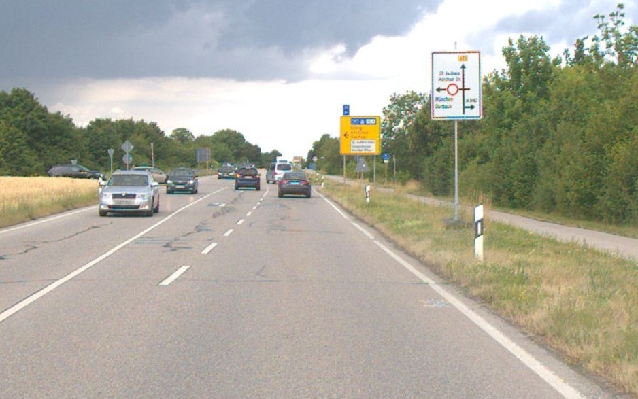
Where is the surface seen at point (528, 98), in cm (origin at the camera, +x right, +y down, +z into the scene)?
(1049, -483, 5503)

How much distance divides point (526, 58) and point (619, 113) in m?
20.1

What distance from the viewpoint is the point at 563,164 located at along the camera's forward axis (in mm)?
42935

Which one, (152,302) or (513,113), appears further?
(513,113)

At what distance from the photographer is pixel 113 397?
24.4 feet

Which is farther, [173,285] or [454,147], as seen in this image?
[454,147]

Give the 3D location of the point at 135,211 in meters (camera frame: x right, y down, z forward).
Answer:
(-6.16, 0.39, 36.80)

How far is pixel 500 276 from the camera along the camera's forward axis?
1395 cm

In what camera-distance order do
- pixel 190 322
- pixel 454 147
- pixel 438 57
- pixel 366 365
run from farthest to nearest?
1. pixel 454 147
2. pixel 438 57
3. pixel 190 322
4. pixel 366 365

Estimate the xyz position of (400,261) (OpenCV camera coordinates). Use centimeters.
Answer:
(142, 103, 1927)

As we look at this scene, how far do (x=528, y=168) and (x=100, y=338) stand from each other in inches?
1512

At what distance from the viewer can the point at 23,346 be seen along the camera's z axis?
31.2 feet

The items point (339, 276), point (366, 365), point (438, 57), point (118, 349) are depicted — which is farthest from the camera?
point (438, 57)

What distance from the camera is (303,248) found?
22646 millimetres

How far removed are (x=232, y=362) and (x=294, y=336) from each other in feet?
4.99

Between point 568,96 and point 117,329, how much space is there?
38814 mm

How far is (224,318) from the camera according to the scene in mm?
11426

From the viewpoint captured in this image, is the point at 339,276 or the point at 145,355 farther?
the point at 339,276

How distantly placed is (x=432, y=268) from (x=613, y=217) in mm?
17559

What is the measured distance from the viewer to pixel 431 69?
26934mm

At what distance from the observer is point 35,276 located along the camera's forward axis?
16.1 metres

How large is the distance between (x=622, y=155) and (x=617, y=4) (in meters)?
7.70

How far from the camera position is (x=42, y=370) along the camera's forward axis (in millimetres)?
8306
